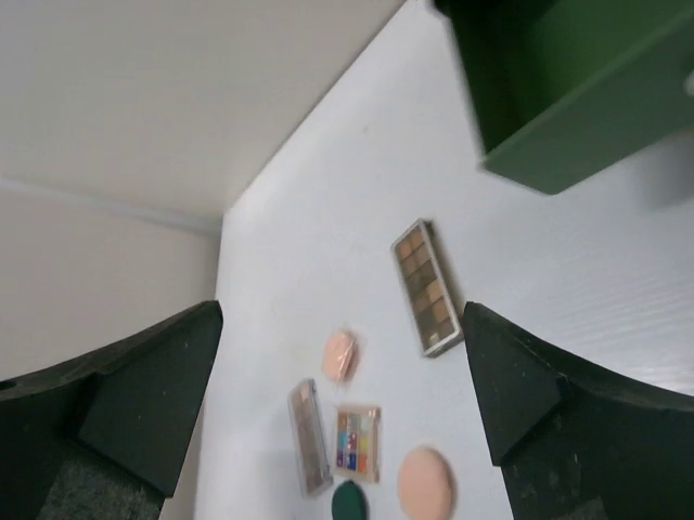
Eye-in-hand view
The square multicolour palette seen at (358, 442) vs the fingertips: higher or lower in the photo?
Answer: Lower.
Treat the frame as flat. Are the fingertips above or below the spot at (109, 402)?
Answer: Above.
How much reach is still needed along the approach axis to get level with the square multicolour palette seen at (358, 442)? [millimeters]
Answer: 56
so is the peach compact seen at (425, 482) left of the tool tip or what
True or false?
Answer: False.
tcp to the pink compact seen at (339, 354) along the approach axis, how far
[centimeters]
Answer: 15
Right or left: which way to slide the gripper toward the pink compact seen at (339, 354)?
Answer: left
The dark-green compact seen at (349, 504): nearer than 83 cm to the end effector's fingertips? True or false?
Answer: True.
